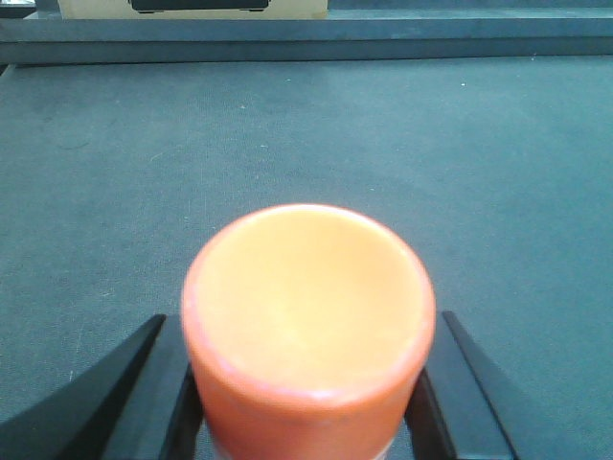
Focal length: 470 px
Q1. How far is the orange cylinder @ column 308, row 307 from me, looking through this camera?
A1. 3.5 inches

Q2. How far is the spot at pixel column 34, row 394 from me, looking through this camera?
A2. 15.2 inches

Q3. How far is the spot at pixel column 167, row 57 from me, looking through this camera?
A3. 33.3 inches

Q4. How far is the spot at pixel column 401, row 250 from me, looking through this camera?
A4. 3.9 inches

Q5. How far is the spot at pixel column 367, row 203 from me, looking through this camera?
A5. 23.3 inches

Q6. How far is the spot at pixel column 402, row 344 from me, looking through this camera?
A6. 3.3 inches

